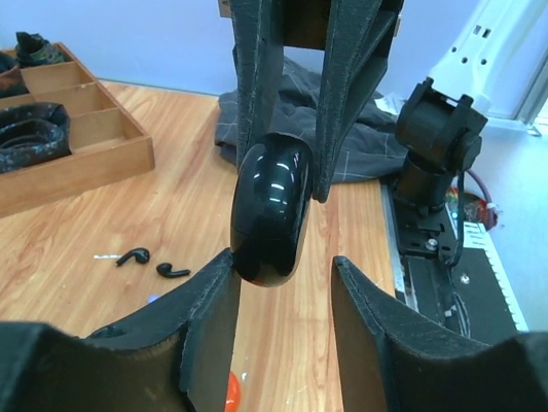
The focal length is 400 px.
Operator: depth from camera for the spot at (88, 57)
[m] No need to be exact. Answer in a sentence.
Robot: Along the camera's viewing axis, the spot at (88, 57) is 0.77 meters out.
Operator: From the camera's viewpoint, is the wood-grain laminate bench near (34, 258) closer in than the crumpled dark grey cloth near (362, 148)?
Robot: Yes
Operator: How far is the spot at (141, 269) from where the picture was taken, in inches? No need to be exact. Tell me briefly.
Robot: The spot at (141, 269) sits 16 inches from the camera.
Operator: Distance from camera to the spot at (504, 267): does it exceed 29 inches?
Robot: No
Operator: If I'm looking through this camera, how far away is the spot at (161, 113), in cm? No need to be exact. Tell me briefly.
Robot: The depth of the spot at (161, 113) is 64 centimeters.
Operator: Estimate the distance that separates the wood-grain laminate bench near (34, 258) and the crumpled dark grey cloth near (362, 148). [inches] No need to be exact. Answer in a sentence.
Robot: The crumpled dark grey cloth near (362, 148) lies at a distance from the wood-grain laminate bench near (34, 258) of about 16 inches.
